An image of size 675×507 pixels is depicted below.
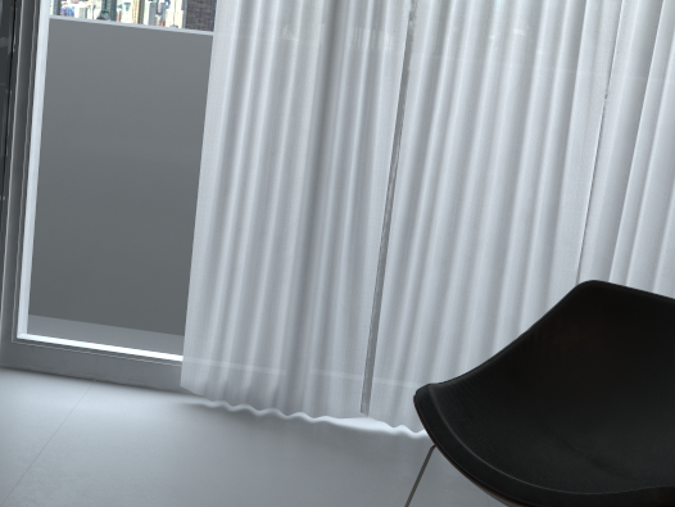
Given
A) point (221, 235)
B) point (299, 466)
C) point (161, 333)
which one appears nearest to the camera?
point (299, 466)

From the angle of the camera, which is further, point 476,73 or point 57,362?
point 57,362

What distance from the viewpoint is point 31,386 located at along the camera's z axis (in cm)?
374

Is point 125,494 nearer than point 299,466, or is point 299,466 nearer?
point 125,494

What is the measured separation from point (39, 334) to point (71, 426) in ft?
1.82

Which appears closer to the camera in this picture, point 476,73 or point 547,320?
point 547,320

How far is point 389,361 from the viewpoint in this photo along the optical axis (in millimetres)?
3728

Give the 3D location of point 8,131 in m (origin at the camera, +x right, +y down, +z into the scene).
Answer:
(-1.09, -0.40, 3.66)

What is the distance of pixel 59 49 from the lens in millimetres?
3684

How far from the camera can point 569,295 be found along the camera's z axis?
10.4ft

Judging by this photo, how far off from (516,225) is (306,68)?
830 millimetres

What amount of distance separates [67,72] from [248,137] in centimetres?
67

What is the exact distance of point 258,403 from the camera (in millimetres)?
3768

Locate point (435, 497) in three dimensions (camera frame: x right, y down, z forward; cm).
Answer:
(28, 69, 334)

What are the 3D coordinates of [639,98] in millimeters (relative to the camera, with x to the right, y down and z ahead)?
(899, -468, 3478)

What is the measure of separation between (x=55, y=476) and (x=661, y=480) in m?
1.57

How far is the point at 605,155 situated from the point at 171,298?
149 cm

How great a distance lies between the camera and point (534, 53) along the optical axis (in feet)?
11.4

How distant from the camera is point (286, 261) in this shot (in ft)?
12.1

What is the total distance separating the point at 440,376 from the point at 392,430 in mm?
242

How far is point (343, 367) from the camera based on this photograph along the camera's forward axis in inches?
147

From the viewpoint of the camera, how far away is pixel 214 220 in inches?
144

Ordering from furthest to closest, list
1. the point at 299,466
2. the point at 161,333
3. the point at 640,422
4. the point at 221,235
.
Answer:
1. the point at 161,333
2. the point at 221,235
3. the point at 299,466
4. the point at 640,422
